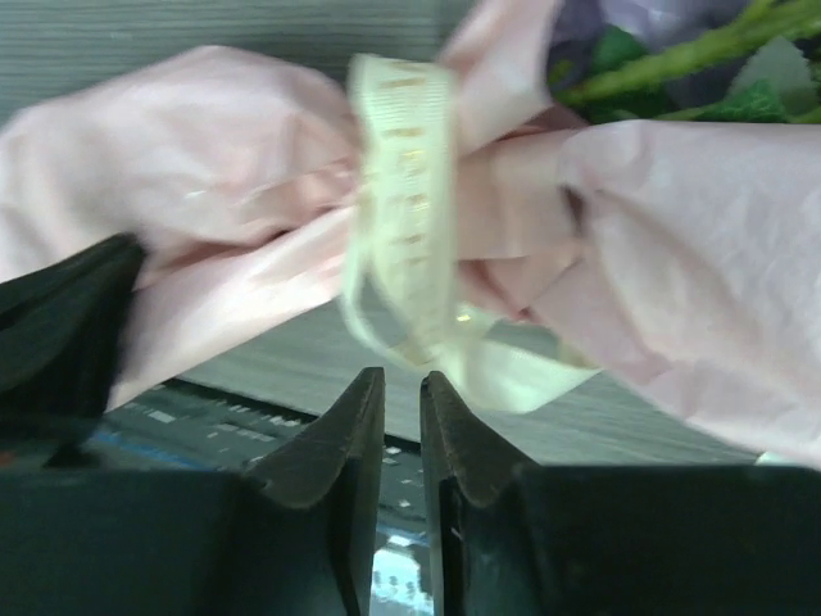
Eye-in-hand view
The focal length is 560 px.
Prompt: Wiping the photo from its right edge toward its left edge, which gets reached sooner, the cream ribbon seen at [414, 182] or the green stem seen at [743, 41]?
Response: The green stem.

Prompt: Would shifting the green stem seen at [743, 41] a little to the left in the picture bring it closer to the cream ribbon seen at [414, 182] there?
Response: Yes.

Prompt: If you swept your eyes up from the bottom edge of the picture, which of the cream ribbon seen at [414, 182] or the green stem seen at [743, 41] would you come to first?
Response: The cream ribbon.

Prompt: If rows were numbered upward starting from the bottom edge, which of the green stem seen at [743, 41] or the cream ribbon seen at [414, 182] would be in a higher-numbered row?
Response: The green stem.

